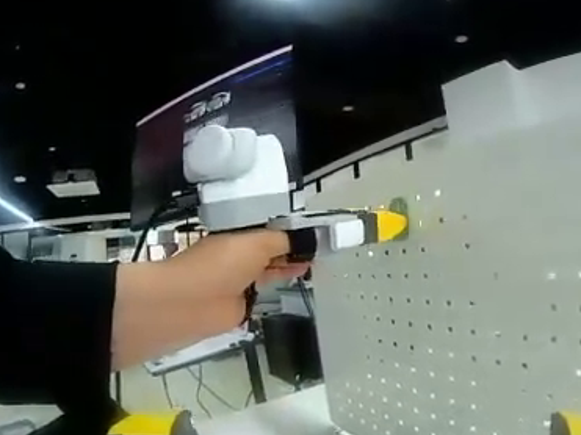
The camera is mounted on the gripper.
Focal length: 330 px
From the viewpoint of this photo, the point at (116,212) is 5.736 metres away.
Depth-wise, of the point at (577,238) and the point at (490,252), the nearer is the point at (577,238).
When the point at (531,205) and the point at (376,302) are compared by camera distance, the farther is the point at (376,302).
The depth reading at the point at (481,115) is 2.443 metres.
